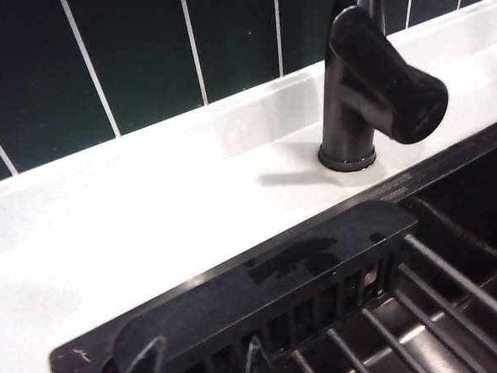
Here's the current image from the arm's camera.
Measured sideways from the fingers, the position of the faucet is 3.2 inches to the right.
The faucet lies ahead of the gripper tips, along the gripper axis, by 6.2 inches.
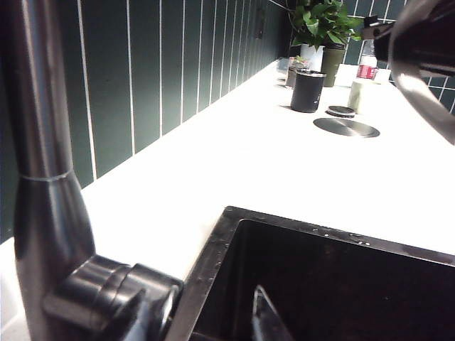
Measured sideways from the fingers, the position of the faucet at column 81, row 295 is 2.8 inches to the left.
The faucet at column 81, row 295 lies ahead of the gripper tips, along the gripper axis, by 2.1 inches.
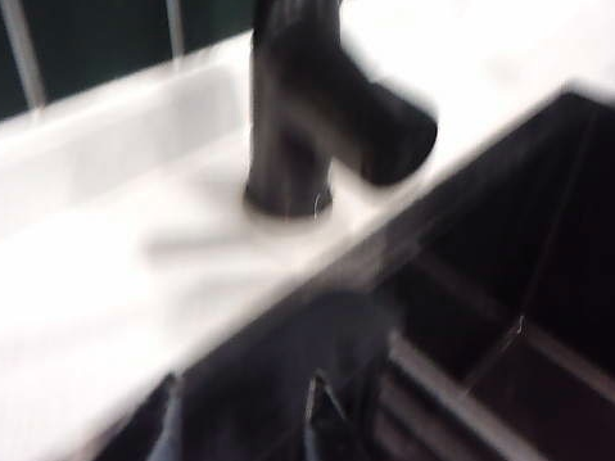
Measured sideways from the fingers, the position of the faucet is 0.6 inches to the right.
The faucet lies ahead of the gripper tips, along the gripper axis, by 6.1 inches.
